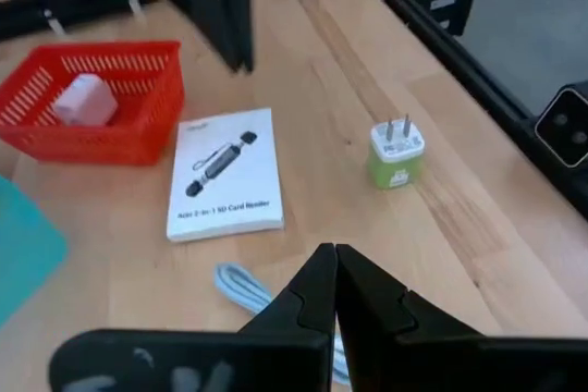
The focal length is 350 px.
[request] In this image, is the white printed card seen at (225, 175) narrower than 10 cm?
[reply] Yes.
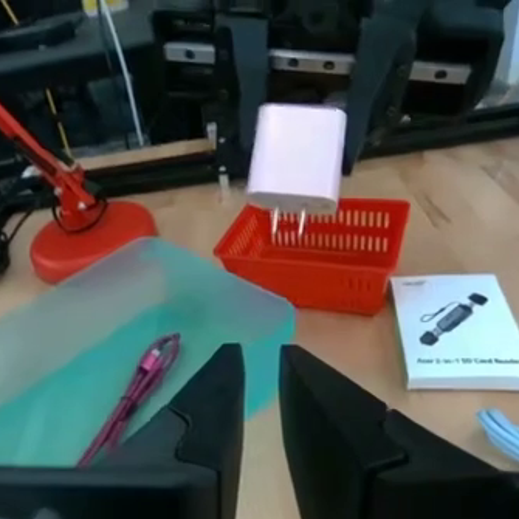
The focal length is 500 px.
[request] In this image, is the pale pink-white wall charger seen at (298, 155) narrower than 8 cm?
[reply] Yes.
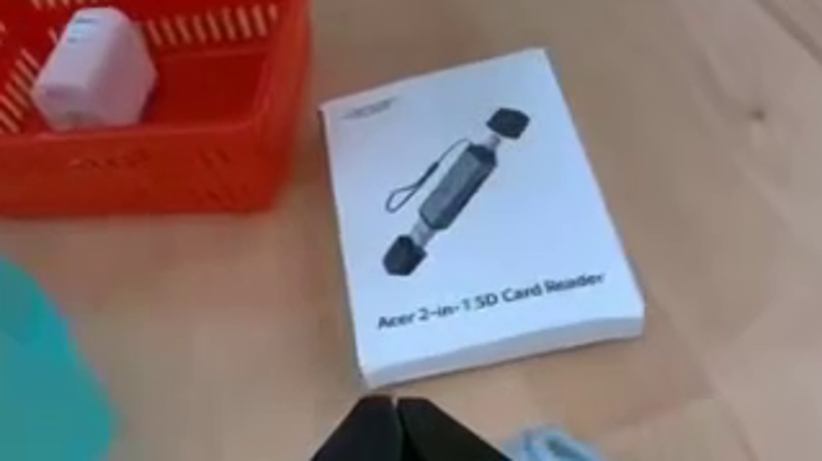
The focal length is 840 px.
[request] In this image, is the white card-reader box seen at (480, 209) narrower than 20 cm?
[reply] Yes.
